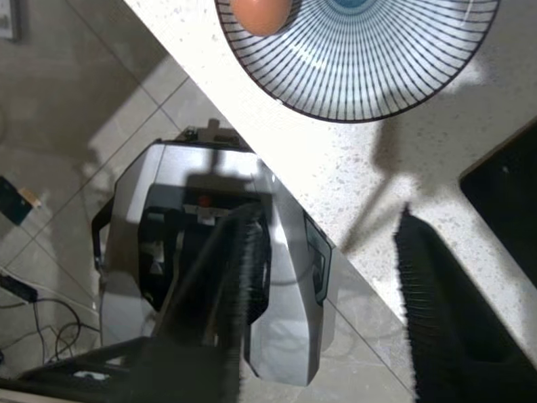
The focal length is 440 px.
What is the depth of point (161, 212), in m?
1.015
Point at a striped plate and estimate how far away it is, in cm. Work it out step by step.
Position in the image: (361, 56)
Endpoints: (239, 61), (468, 61)
Size in pixels = 468 - 239 = 229 px
True size ~ 14.8 cm
Distance from the camera = focal length * true size / size in pixels = 440 * 14.8 / 229 = 28.4 cm
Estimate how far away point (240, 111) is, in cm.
33.3
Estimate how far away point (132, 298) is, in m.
1.079
